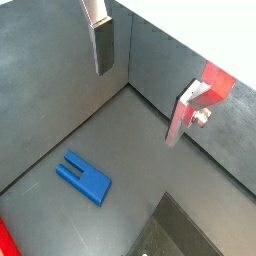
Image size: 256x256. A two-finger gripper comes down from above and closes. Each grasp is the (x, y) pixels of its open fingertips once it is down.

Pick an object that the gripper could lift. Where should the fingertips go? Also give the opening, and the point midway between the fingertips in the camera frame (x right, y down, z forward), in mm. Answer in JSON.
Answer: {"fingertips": [[73, 197], [93, 161]], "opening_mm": 62, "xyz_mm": [-78, 70, 294]}

